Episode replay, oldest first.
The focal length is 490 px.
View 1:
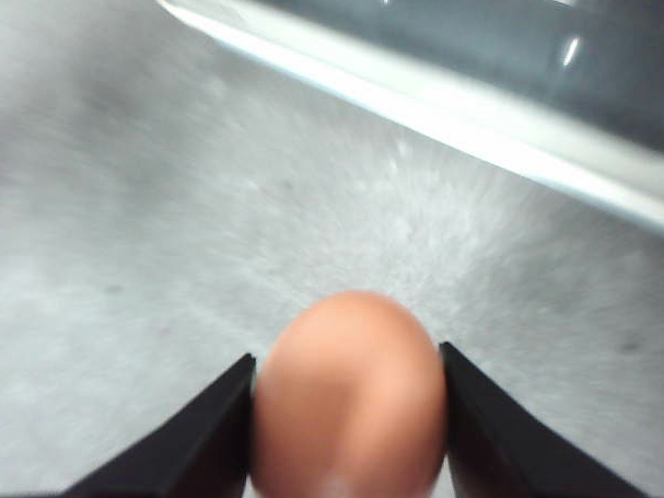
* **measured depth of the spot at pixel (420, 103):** 23.1 centimeters.
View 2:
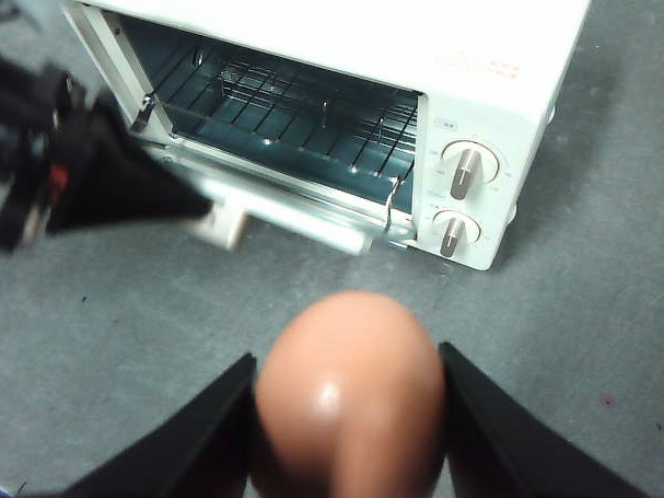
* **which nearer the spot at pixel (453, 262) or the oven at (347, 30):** The oven at (347, 30).
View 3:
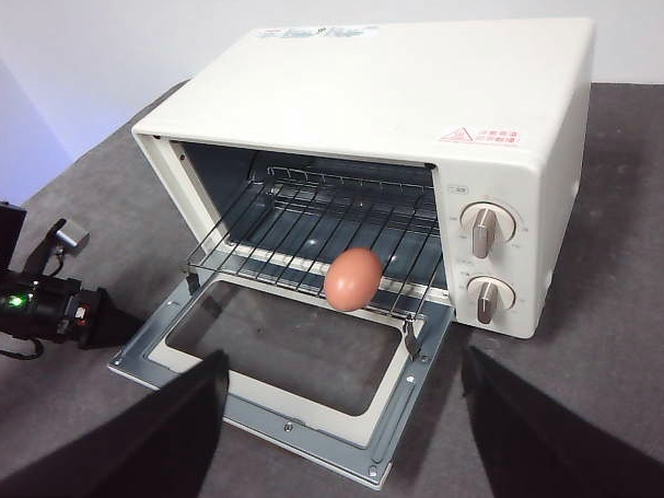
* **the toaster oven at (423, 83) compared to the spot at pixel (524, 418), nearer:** The spot at pixel (524, 418).
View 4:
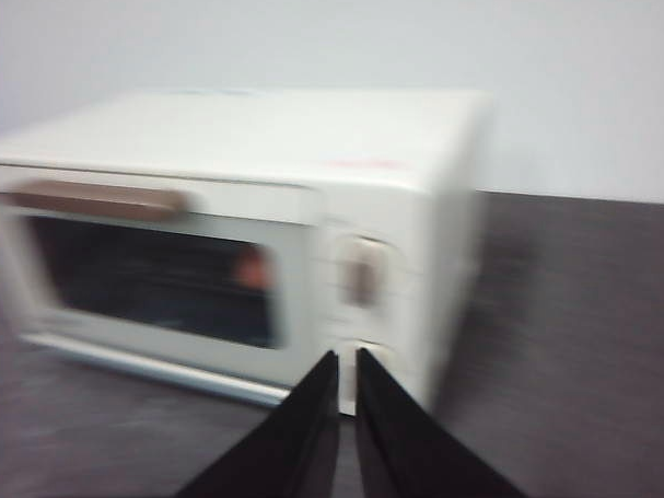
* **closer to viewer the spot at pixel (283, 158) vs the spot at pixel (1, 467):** The spot at pixel (283, 158).
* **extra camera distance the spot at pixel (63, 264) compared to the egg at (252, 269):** 13.5 centimeters.
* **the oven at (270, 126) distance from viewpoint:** 36.4 centimeters.
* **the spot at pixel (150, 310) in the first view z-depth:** 29.4 centimeters.
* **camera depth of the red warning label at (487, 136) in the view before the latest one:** 31.7 centimeters.
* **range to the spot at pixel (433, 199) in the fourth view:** 26.6 centimeters.
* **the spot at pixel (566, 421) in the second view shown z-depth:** 37.0 centimeters.
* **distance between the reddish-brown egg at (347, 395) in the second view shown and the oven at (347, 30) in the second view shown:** 27.3 centimeters.
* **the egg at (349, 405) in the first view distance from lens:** 9.3 centimeters.
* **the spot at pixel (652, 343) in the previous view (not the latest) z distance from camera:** 40.7 centimeters.
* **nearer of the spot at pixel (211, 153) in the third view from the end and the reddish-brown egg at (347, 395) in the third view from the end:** The reddish-brown egg at (347, 395) in the third view from the end.
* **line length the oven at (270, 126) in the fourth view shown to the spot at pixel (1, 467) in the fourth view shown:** 31.8 centimeters.
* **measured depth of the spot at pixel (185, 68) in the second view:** 49.9 centimeters.
